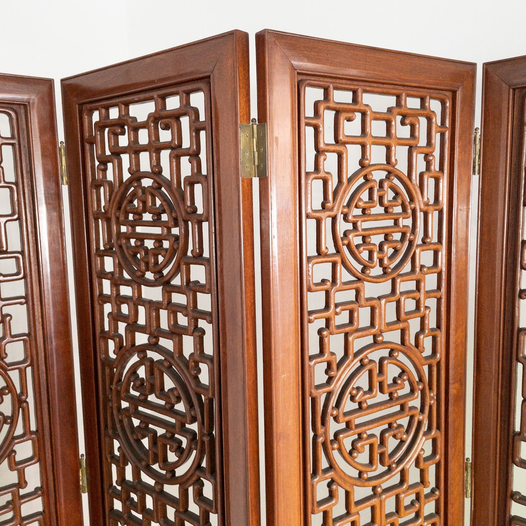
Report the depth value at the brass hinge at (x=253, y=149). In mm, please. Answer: About 1007 millimeters
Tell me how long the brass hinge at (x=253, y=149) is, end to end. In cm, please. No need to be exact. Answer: About 7 centimeters
